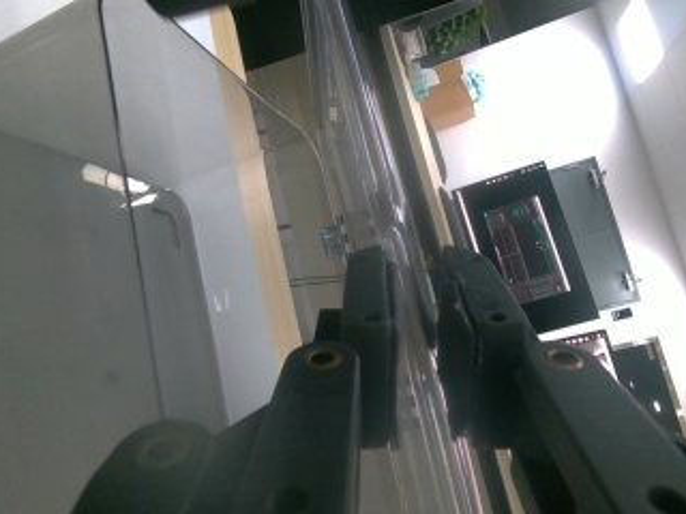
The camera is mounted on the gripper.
Tell me the distance from the viewpoint to point (678,354).
Answer: ~3.60 m
what is distance between point (191,195) and point (678,354)
Answer: ~4.41 m
How far away does point (292,127) sit from the point where this was shot?
Answer: ~0.26 m
From point (618,225), how far is point (421,43)?
Answer: ~2.69 m
